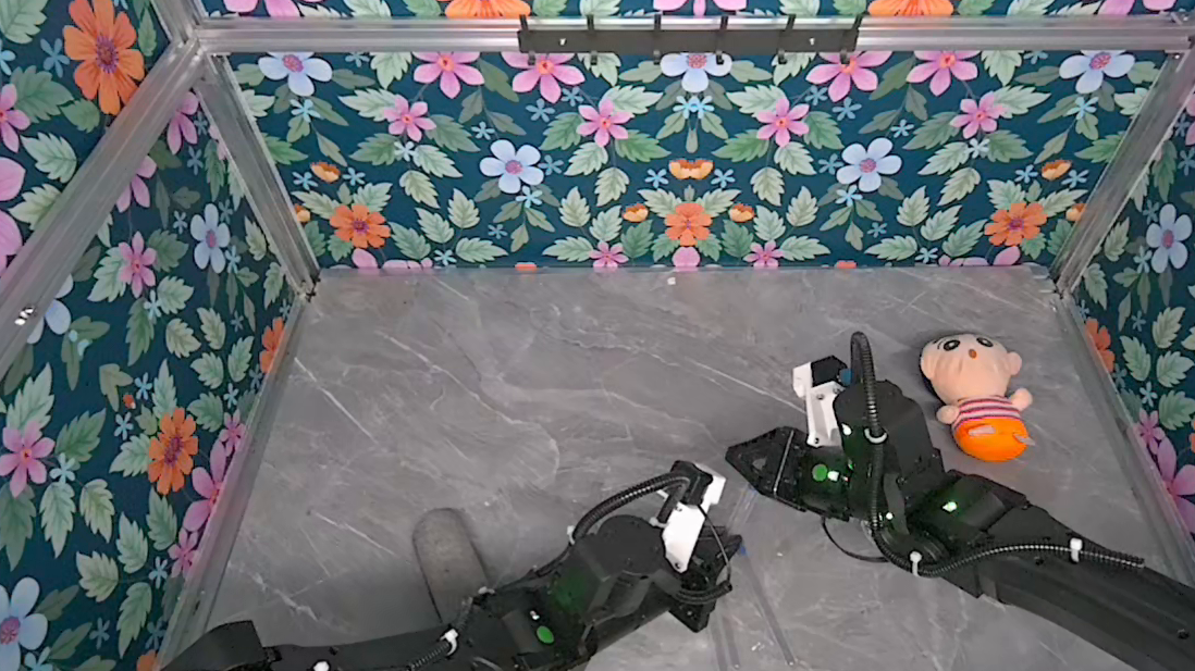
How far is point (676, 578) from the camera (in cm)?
70.1
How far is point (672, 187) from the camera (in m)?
1.149
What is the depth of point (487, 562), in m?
0.933
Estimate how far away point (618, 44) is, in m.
0.946
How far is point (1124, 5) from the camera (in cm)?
94.3
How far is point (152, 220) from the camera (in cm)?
91.8
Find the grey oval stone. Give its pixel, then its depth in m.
(447, 554), 0.910 m
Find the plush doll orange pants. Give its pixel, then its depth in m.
(986, 437), 0.975 m
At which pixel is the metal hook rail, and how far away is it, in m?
(532, 44), 0.937 m
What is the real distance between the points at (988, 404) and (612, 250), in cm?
58.5
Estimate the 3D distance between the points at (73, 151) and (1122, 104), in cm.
122.3
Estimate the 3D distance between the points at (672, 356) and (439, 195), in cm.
40.9
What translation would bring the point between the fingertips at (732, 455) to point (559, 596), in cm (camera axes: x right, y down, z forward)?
-15.8, 8.8, -18.1
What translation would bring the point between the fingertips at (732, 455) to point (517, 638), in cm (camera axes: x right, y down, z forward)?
-18.6, 10.9, -21.8
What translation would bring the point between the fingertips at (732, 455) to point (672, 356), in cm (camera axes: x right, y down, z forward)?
-5.2, -9.8, 31.3
